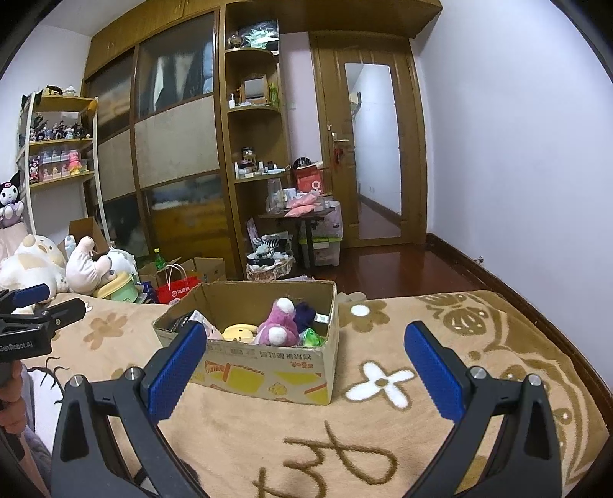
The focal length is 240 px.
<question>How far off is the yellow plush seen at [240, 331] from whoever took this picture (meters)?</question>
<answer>0.361</answer>
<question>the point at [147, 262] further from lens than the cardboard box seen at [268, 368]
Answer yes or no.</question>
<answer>yes</answer>
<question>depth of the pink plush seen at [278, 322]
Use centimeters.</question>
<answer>26.0</answer>
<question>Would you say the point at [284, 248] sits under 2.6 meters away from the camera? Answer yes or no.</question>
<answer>yes</answer>
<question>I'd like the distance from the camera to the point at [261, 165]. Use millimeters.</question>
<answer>1475</answer>
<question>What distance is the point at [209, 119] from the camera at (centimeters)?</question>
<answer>115.6</answer>
